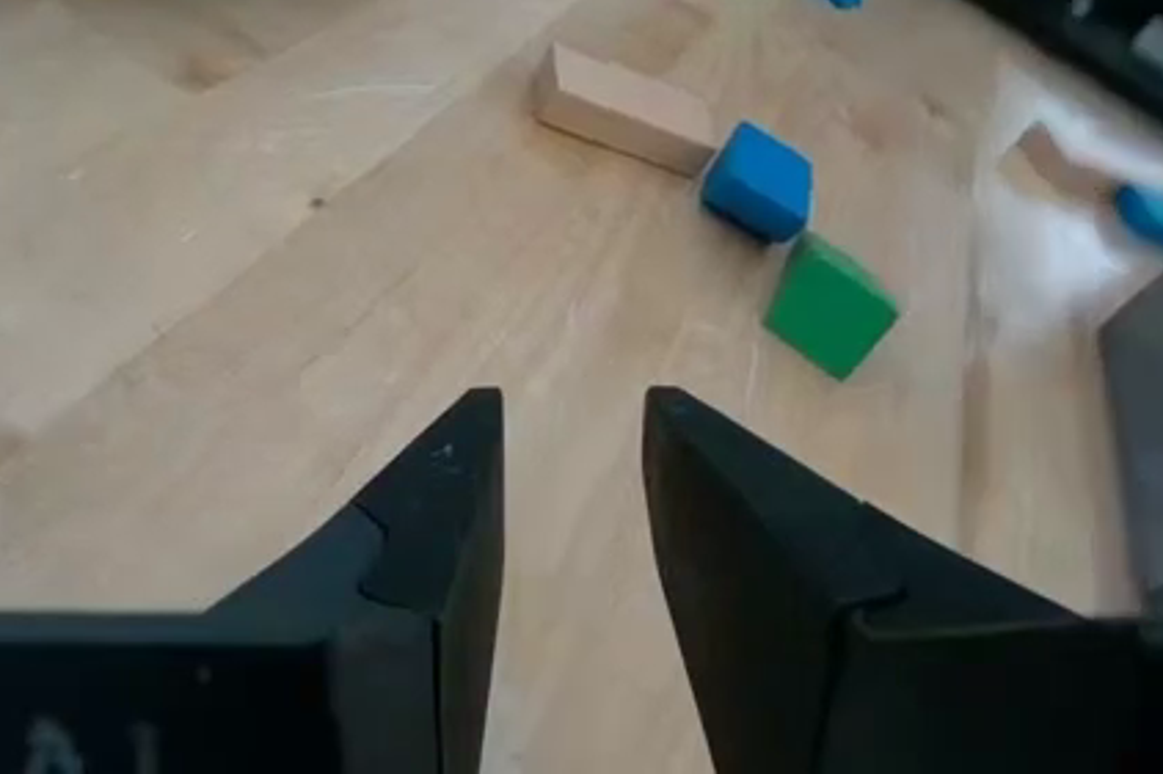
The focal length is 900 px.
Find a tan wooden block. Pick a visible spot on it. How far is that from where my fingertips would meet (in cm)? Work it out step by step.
Where the fingertips would meet: pixel (567, 444), depth ≈ 11.0 cm
Tan wooden block: pixel (607, 103), depth ≈ 28.9 cm
Forward = object depth − fingertip depth = 28.9 − 11.0 = 17.9 cm
Right of the fingertips ≈ 3.0 cm
Down from the fingertips ≈ -7.9 cm
Distance = √(forward² + right² + down²) = √(17.9² + 3.0² + (-7.9)²) = 19.8 cm
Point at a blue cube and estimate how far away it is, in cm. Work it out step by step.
Location: (762, 172)
Edges: (718, 159), (809, 211)
Size in pixels = √((809 − 718)² + (211 − 159)²) = 105 px
Physical size ≈ 3.3 cm
Distance = focal length × physical size / size in pixels = 900 × 3.3 / 105 = 28.3 cm
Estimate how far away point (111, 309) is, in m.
0.18
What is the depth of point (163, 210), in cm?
20.2
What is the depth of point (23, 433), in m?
0.16
